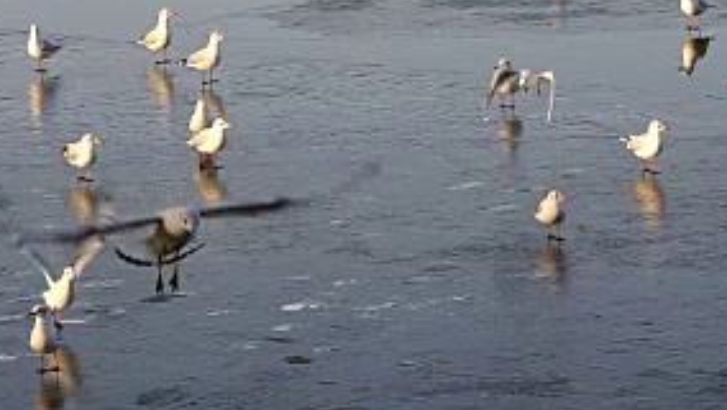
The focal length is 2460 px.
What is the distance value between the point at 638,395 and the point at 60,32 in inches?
311

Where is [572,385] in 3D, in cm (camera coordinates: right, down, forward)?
(84, 73, 1001)

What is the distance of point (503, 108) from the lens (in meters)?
14.4

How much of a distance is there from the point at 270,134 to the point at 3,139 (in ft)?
5.04

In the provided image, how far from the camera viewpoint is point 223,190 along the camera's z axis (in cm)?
1287

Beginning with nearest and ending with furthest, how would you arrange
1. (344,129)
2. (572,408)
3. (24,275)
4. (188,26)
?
(572,408) → (24,275) → (344,129) → (188,26)

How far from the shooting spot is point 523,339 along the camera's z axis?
1057 centimetres

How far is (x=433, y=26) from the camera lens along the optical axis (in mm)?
16545

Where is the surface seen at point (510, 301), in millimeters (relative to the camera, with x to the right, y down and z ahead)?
(660, 430, 11077)

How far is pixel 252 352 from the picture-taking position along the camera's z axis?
412 inches

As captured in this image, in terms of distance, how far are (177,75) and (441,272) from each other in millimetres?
4417

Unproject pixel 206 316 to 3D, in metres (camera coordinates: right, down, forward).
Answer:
(-0.70, 0.50, 10.96)

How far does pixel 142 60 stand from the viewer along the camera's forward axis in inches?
627

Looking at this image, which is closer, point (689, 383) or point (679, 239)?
point (689, 383)

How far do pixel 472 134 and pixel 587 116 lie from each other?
75cm

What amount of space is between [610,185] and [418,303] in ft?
6.99

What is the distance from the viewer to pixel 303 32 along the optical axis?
1645cm

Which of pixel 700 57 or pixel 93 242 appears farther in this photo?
pixel 700 57

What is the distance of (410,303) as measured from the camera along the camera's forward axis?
1107 centimetres

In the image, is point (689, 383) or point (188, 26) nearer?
point (689, 383)

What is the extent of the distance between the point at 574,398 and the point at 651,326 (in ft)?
2.99

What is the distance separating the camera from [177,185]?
515 inches

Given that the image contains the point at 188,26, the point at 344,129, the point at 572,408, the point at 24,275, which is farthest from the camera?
the point at 188,26
